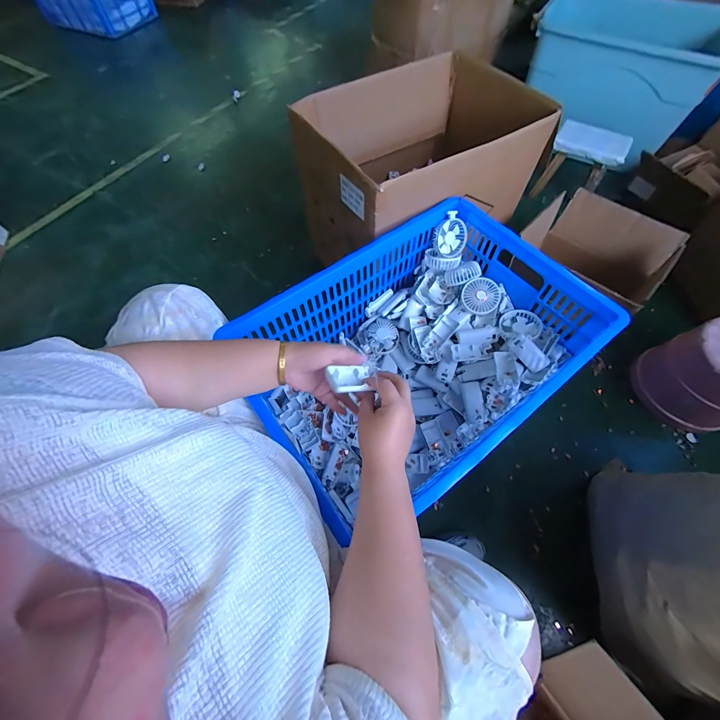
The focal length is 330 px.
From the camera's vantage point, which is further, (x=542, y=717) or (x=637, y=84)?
(x=637, y=84)

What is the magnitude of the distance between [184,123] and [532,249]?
1756mm

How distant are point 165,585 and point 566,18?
6.044 feet

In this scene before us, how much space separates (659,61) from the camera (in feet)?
3.365

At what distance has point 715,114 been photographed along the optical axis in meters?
1.089

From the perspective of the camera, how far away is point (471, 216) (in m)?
0.773

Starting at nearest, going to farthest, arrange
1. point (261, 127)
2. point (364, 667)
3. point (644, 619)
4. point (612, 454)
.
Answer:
point (364, 667)
point (644, 619)
point (612, 454)
point (261, 127)

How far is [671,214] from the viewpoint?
101.4 centimetres

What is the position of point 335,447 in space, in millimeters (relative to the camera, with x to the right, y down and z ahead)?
(-58, 204, 766)

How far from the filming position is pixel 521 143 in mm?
742

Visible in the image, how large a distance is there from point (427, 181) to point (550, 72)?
0.910m

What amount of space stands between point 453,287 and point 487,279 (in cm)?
8.8

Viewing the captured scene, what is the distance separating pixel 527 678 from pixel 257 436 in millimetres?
416

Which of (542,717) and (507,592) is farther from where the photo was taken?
(542,717)

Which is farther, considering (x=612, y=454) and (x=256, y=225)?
(x=256, y=225)

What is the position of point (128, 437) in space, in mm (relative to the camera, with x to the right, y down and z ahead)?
(-182, 61, 257)

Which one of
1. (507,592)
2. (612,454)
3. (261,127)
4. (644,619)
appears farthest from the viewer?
(261,127)

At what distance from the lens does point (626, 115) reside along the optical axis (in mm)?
1113

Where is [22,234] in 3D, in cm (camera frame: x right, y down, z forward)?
(-127.2, -47.4, 123.3)

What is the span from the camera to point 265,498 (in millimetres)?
307

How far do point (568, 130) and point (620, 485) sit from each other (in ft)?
3.875

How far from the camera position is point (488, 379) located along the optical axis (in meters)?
0.727

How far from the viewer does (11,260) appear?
3.854ft
